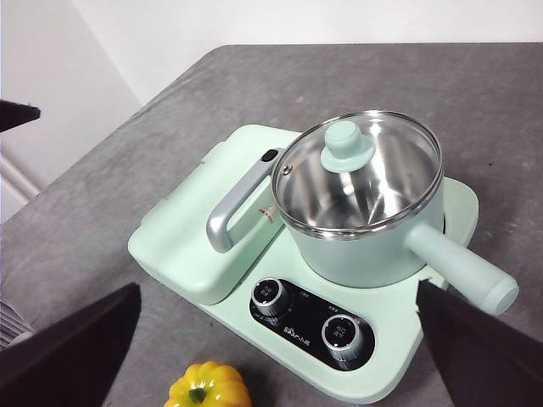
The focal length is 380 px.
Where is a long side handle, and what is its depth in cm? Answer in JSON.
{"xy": [485, 284], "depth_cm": 26.4}
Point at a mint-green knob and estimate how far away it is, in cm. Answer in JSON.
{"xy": [349, 150], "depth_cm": 32.5}
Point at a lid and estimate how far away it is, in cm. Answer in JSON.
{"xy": [362, 171], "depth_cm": 32.8}
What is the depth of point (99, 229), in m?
0.67
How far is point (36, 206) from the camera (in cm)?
78.9
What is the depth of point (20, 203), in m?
1.37
